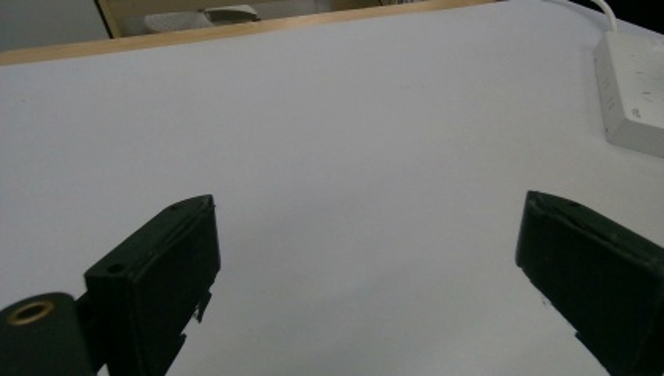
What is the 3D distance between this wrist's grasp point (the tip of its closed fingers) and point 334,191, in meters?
0.109

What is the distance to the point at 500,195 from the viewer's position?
0.226 meters

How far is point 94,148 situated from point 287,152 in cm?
13.7

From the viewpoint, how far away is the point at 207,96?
29.6 cm

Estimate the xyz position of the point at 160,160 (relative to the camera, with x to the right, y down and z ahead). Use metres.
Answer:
(-0.118, -0.018, 0.234)

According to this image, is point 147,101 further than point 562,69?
No

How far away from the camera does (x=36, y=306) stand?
56mm

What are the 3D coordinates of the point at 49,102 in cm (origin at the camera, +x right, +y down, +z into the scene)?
(-23.2, -7.0, 27.8)

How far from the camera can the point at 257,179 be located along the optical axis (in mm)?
225

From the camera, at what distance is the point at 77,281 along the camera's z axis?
6.59 inches

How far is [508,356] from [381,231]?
0.282 feet

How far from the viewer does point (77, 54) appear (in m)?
0.365

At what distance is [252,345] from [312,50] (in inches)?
12.36

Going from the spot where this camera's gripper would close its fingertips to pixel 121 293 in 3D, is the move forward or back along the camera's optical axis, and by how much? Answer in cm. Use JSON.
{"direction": "back", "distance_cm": 5.5}

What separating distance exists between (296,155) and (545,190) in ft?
0.573

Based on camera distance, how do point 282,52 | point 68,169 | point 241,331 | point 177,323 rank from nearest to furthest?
1. point 177,323
2. point 241,331
3. point 68,169
4. point 282,52

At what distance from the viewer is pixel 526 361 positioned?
0.151m

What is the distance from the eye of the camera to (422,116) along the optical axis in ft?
0.951

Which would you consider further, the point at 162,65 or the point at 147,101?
the point at 162,65

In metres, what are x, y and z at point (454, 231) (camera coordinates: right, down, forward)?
(0.075, 0.026, 0.203)

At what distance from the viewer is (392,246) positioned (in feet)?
0.631

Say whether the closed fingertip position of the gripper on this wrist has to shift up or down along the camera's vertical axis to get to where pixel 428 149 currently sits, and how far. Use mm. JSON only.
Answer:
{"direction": "up", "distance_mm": 35}

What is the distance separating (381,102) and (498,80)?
5.41 inches

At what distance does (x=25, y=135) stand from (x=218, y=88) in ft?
0.475

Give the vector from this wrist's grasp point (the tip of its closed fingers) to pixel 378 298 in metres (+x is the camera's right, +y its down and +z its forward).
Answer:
(0.013, 0.049, 0.057)

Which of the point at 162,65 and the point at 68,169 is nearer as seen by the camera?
the point at 68,169

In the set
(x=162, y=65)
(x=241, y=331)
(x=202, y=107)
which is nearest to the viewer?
(x=241, y=331)
